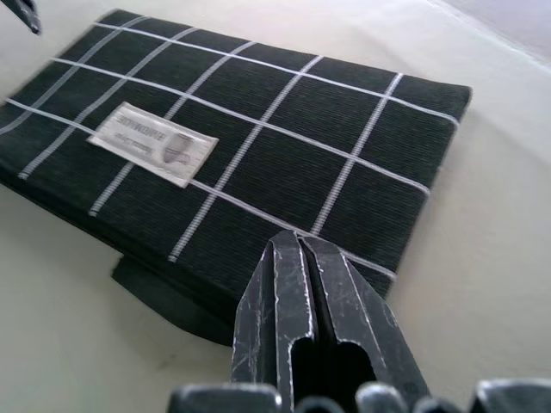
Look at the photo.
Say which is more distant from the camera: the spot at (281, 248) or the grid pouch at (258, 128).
The grid pouch at (258, 128) is further away.
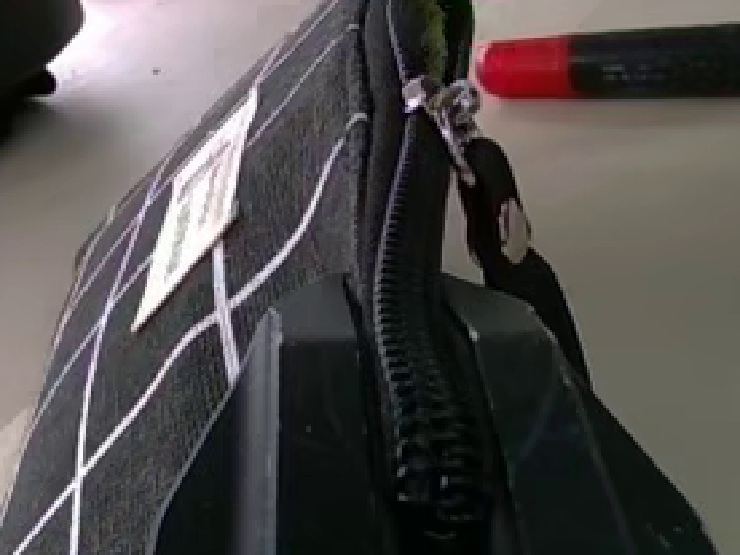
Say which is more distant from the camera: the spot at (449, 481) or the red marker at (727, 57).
The red marker at (727, 57) is further away.
